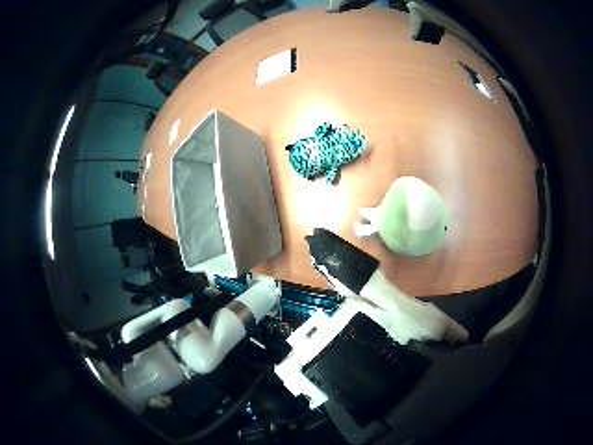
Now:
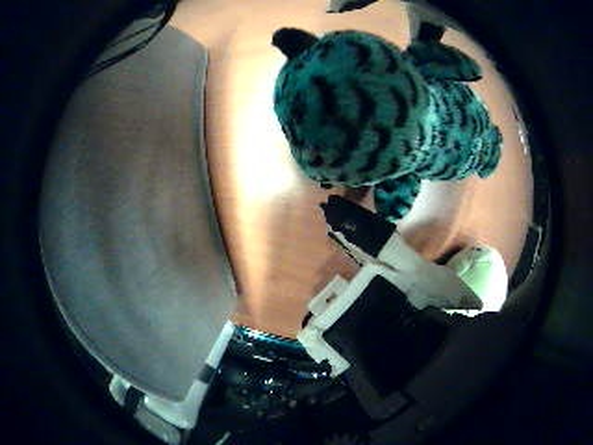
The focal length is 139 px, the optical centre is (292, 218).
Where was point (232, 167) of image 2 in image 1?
[281, 182]
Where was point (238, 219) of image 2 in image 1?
[284, 201]
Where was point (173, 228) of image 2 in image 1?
[262, 198]
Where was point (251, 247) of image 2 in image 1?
[289, 212]
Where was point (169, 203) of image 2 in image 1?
[262, 190]
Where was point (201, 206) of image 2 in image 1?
[270, 195]
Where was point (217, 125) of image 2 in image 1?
[274, 168]
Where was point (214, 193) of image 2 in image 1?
[274, 193]
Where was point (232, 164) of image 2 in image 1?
[281, 180]
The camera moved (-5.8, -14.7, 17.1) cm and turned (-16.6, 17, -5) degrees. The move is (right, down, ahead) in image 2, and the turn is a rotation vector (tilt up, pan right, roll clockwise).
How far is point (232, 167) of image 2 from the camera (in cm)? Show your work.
In image 1: (281, 182)
Lens distortion: small
Corrected for the turn = (281, 182) rotated by (16.6, -17, 5) degrees = (238, 126)
Disparity in y = 126 - 167 = -41 px
Pixels from centre = 126 - 218 = -92 px
Depth = (focal length * move down - pixels from centre * move ahead) / disparity = (139 * (-14.7) - (-92) * 17.1) / (-41) = (-2043.3 - (-1573.2)) / (-41) = -470.1 / (-41) = 11.5 cm
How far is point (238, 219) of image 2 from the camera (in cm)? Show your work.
In image 1: (284, 201)
Lens distortion: small
Corrected for the turn = (284, 201) rotated by (16.6, -17, 5) degrees = (241, 152)
Disparity in y = 152 - 219 = -67 px
Pixels from centre = 152 - 218 = -66 px
Depth = (focal length * move down - pixels from centre * move ahead) / disparity = (139 * (-14.7) - (-66) * 17.1) / (-67) = (-2043.3 - (-1128.6)) / (-67) = -914.7 / (-67) = 13.7 cm
